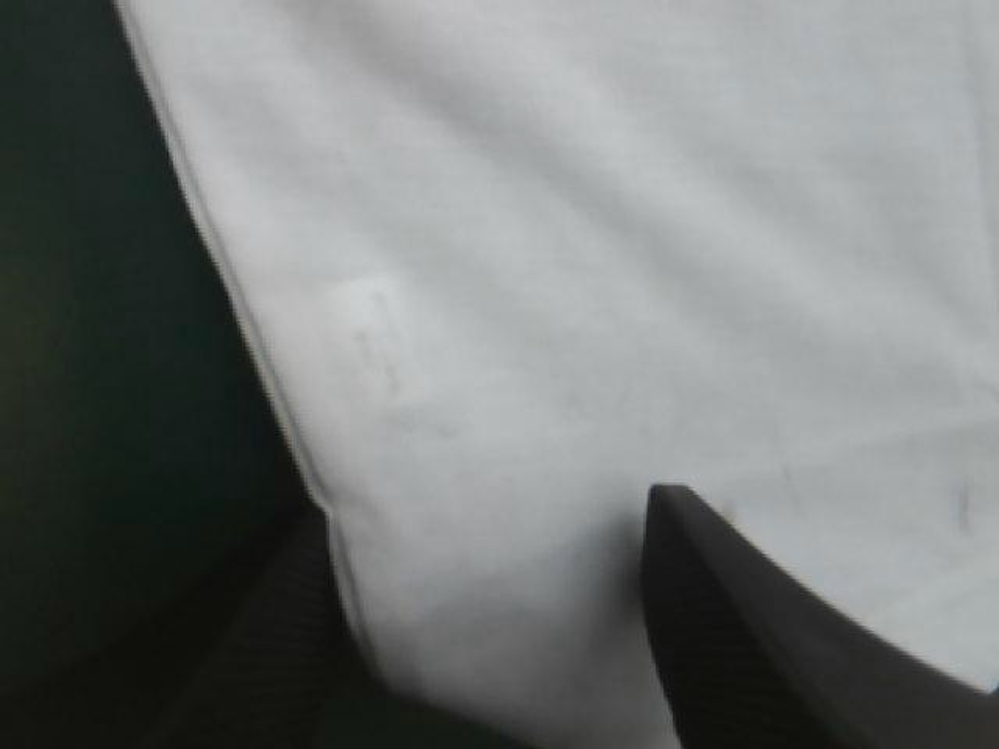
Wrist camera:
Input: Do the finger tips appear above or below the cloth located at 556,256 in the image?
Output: The finger tips appear below the cloth located at 556,256 in the image.
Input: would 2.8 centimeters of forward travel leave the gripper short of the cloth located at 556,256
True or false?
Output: False
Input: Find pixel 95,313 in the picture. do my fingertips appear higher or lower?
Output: The fingertips are lower in the picture.
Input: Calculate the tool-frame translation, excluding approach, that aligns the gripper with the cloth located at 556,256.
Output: Translate 0.8 centimeters right and 4.2 centimeters up.
